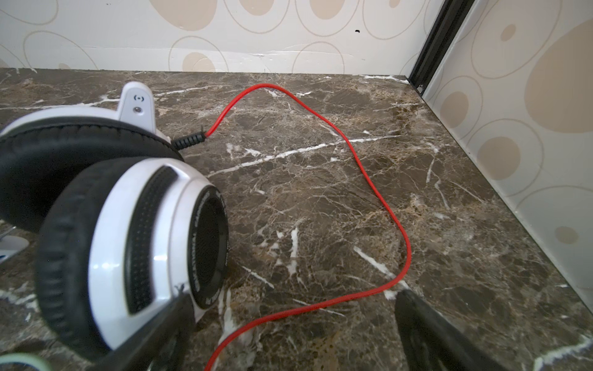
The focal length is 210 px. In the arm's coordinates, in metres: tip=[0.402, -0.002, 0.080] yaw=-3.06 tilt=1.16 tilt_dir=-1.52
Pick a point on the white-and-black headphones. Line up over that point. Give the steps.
White-and-black headphones: at (126, 214)
Where the gripper would land: (288, 325)
Offset right in the picture: about -0.069 m
Offset up in the picture: about 0.024 m
Picture right, in the arm's axes = (cos(yaw), sin(yaw)) = (cos(-3.06), sin(-3.06)) = (-0.997, -0.082)
Picture up, in the arm's axes = (-sin(yaw), cos(yaw)) = (0.082, -0.997)
Move = offset right * picture right + offset up * picture up = -0.069 * (-0.997, -0.082) + 0.024 * (0.082, -0.997) = (0.071, -0.018) m
New position = tip + move = (0.402, -0.002) + (0.071, -0.018) = (0.473, -0.020) m
Length of the move = sqrt(0.071^2 + (-0.018)^2) = 0.073 m
Lined up before moving (within 0.02 m)? 0.073 >= 0.02, so no
